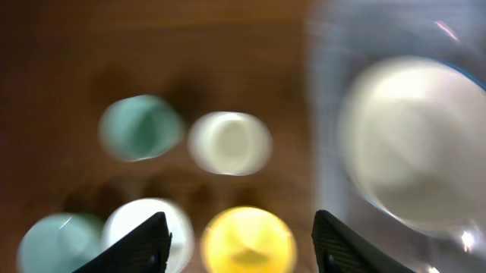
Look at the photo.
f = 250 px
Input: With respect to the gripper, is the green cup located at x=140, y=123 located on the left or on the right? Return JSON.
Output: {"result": "left"}
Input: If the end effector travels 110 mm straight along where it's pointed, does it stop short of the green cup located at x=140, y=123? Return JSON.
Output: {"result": true}
